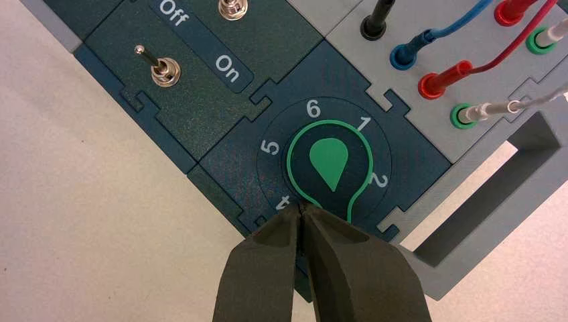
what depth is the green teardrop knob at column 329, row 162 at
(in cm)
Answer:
13.5 cm or so.
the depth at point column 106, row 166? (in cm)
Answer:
Depth: 25.2 cm.
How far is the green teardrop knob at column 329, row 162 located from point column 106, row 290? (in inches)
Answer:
The distance is about 9.5 in.
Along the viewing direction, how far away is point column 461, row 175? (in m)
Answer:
Roughly 0.153 m.
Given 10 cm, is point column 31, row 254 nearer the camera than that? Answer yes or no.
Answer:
no
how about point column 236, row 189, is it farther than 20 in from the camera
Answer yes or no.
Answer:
no
